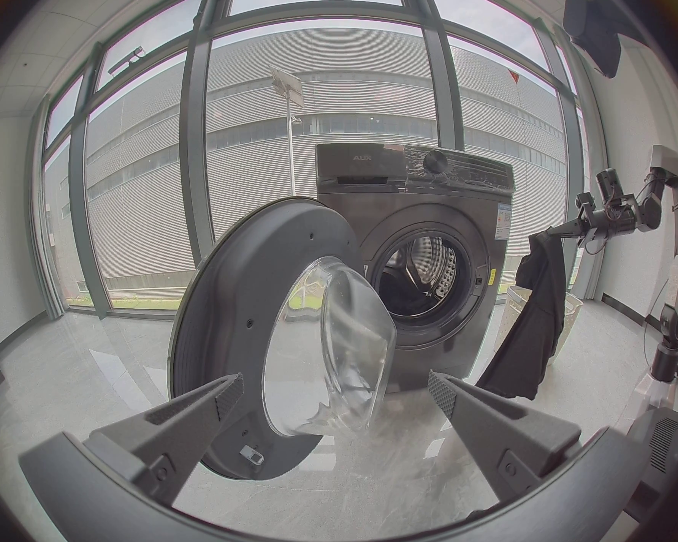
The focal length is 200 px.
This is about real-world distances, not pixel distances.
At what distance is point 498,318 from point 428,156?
4.129ft

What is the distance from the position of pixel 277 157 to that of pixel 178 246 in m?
0.892

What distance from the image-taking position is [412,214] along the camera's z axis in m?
0.480

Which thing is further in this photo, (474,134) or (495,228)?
(474,134)

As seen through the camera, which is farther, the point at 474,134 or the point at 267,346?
the point at 474,134

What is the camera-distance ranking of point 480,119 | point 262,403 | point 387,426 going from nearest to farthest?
point 262,403 < point 387,426 < point 480,119

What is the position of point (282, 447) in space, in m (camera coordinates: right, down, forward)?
(-0.073, 0.234, 0.198)

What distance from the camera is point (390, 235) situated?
0.495 m

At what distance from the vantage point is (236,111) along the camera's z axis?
90.9 cm

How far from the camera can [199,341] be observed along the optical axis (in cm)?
12.9

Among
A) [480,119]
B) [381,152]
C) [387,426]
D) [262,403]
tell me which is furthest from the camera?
[480,119]

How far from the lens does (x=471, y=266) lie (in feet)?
1.750

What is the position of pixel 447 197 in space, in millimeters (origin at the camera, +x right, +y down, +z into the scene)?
(281, -190, 460)

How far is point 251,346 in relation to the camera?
159mm

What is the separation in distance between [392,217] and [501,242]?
0.372 m

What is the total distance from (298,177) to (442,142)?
871mm

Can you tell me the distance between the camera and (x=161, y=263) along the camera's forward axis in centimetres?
114.5

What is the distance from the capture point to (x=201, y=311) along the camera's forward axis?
0.437 ft

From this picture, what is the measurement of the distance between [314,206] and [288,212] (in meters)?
0.055

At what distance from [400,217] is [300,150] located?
2.843ft

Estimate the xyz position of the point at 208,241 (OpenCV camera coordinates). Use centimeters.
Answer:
(-79.3, -18.6, 105.9)

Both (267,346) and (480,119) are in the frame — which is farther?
(480,119)

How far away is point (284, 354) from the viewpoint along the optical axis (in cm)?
19.4
